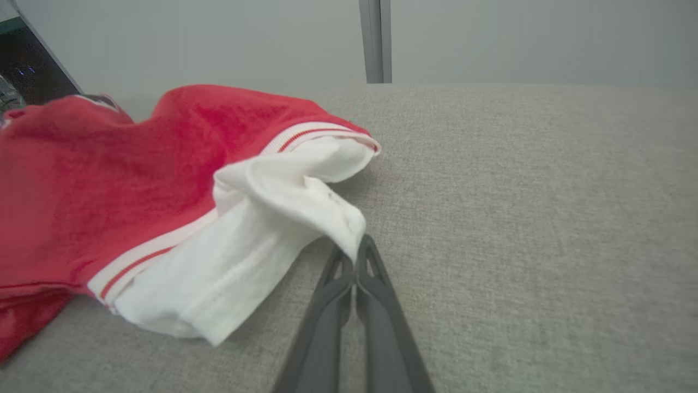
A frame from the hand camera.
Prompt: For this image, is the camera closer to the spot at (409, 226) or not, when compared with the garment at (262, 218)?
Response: No.

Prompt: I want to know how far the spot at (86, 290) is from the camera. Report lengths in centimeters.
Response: 10.8 centimeters from the camera.

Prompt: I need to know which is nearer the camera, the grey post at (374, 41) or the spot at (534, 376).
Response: the spot at (534, 376)

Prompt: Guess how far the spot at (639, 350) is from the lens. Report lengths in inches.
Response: Close to 3.4 inches.

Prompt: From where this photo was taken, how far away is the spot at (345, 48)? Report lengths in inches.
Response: It's about 21.8 inches away.

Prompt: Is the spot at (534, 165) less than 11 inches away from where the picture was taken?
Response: Yes.

